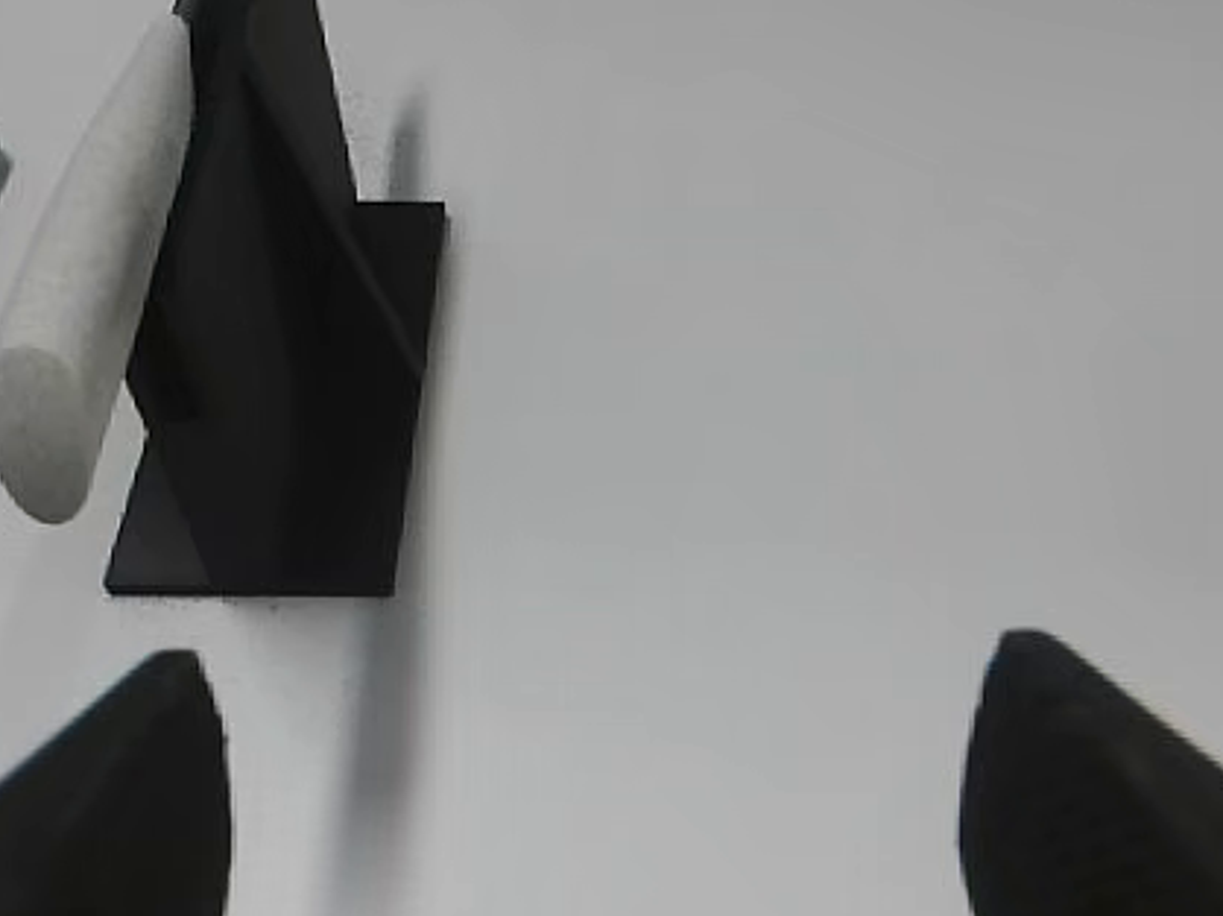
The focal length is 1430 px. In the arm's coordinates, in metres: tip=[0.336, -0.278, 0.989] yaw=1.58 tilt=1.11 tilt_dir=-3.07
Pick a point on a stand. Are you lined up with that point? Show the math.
Stand: pixel (291, 364)
Going straight down, the gripper lands: below the image
Error right in the image ≈ -0.104 m
Error up in the image ≈ 0.216 m
Image right, in the arm's axes = (cos(yaw), sin(yaw)) = (cos(1.58), sin(1.58)) = (-0.009, 1.000)
Image up, in the arm's axes = (-sin(yaw), cos(yaw)) = (-1.000, -0.009)
Move = error right × image right + error up × image up = -0.104 × (-0.009, 1.000) + 0.216 × (-1.000, -0.009) = (-0.215, -0.106) m
Target = tip + move = (0.336, -0.278) + (-0.215, -0.106) = (0.121, -0.384) m
Length of the move = √((-0.215)² + (-0.106)²) = 0.240 m
Lined up (within 0.02 m)? 0.240 ≥ 0.02, so no
